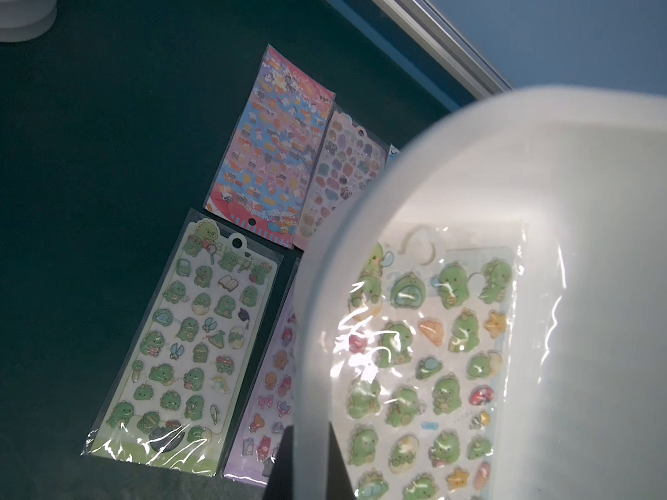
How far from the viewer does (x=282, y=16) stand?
1.194 ft

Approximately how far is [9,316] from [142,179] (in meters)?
0.135

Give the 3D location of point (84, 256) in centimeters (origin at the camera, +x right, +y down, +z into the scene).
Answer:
(-20.0, 0.5, 20.5)

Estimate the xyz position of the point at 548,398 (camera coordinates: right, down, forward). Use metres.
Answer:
(0.101, 0.066, 0.140)

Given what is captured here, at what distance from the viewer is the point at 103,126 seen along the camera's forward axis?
0.232 meters

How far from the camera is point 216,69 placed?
0.986 ft

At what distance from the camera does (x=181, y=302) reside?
23.4cm

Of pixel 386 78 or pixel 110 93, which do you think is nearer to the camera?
pixel 110 93

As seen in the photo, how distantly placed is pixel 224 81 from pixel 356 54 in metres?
0.211

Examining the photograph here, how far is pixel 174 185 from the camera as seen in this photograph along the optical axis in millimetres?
252

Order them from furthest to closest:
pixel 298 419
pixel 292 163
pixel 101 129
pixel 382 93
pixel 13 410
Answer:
1. pixel 382 93
2. pixel 292 163
3. pixel 101 129
4. pixel 13 410
5. pixel 298 419

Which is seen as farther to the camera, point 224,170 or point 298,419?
point 224,170

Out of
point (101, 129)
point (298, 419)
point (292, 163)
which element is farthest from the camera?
point (292, 163)

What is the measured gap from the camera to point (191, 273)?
0.243m

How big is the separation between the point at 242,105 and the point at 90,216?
0.601ft

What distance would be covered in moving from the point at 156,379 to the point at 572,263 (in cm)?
27.6

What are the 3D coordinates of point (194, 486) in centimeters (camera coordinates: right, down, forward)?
(-11.4, 18.1, 20.9)

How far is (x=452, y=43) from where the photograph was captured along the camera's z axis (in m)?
0.404

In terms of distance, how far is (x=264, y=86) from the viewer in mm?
326

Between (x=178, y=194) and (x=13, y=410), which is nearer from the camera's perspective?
(x=13, y=410)

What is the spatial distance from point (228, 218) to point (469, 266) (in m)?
0.220

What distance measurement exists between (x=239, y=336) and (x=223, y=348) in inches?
0.65

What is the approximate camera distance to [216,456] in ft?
0.725
